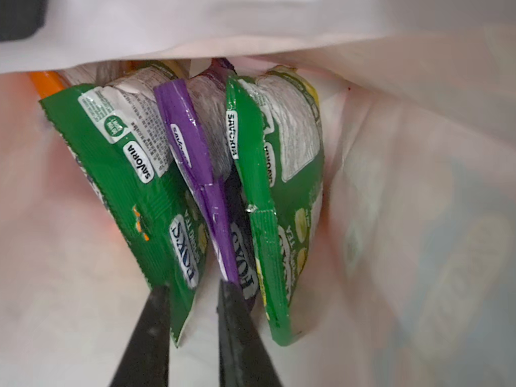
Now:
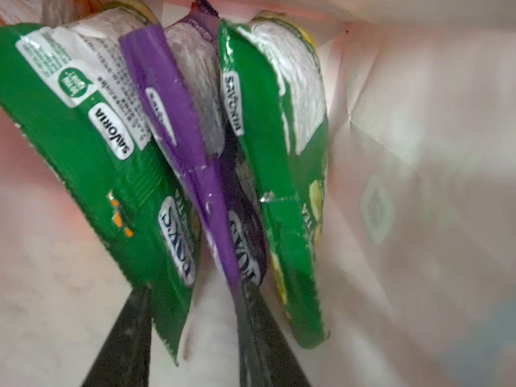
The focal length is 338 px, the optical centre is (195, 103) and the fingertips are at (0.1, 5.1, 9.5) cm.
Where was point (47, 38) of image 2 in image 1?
[99, 94]
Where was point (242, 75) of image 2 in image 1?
[239, 114]
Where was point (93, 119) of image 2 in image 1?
[126, 152]
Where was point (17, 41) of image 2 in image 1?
[79, 96]
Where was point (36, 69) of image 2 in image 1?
[90, 116]
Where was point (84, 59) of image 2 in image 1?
[123, 109]
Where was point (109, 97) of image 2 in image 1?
[138, 137]
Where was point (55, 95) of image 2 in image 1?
[101, 134]
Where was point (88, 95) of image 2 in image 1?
[124, 135]
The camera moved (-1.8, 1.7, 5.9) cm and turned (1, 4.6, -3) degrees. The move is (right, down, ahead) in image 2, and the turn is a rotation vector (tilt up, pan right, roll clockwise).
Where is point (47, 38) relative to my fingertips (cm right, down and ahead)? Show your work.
Match in image 1: (99, 94)
Lens distortion: small
Without the rotation = (99, 94) rotated by (-1, -4.6, 3) degrees = (69, 94)
Disparity in y = 94 − 38 = 56 px
Pixels from centre = 94 − 103 = -9 px
Depth = (focal length × move down − pixels from centre × move ahead) / disparity = (338 × 1.7 − (-9) × 5.9) / 56 = (574.6 − (-53.1)) / 56 = 627.7 / 56 = 11.2 cm
Right of the camera ≈ -4.9 cm
Down from the camera ≈ -2.0 cm
Offset = (right, down, depth) − fingertips = (-4.9, -2.0, 11.2) − (0.1, 5.1, 9.5) = (-5.0, -7.1, 1.7) cm
Between the fingers? no
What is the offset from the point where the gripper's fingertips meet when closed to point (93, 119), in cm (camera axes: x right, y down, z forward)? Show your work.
Match in image 1: (126, 152)
Lens distortion: small, but non-square pixels can throw off triangulation
Estimated depth ≈ 10.8 cm
Right of the camera = (x − centre x) × depth / focal length = (93 − 195) × 10.8 / 338 = -3.3 cm
Down from the camera = (y − centre y) × depth / focal length = (119 − 103) × 10.8 / 338 = 0.5 cm
Offset = (right, down, depth) − fingertips = (-3.3, 0.5, 10.8) − (0.1, 5.1, 9.5) = (-3.4, -4.6, 1.3) cm
Between the fingers? no
